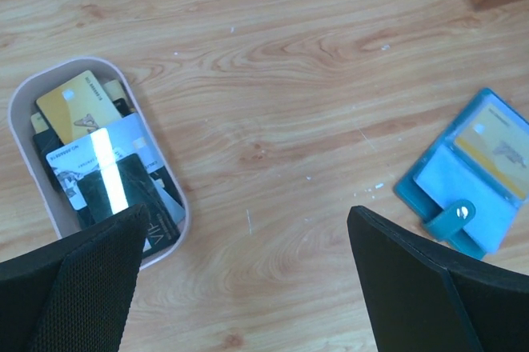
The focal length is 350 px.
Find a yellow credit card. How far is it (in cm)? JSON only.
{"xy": [77, 107], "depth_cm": 30.5}
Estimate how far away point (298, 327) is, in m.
0.305
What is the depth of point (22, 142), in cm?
28.1
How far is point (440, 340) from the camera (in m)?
0.079
